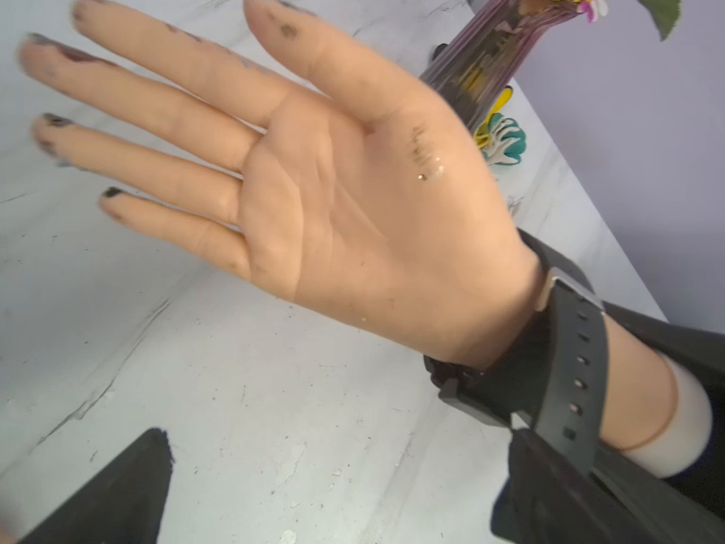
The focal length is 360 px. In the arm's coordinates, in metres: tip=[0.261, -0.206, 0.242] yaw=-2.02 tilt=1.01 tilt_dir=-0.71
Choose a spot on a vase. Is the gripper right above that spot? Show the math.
Vase: at (468, 74)
Going straight down, the gripper lands at: (231, 451)
Error right in the image ≈ 0.200 m
Error up in the image ≈ 0.354 m
Image right, in the arm's axes = (cos(yaw), sin(yaw)) = (cos(-2.02), sin(-2.02)) = (-0.434, -0.901)
Image up, in the arm's axes = (-sin(yaw), cos(yaw)) = (0.901, -0.434)
Move = error right * image right + error up * image up = 0.200 * (-0.434, -0.901) + 0.354 * (0.901, -0.434) = (0.232, -0.334) m
New position = tip + move = (0.261, -0.206) + (0.232, -0.334) = (0.493, -0.540) m
Length of the move = sqrt(0.232^2 + (-0.334)^2) = 0.407 m
Lined up (within 0.02 m)? 0.407 >= 0.02, so no
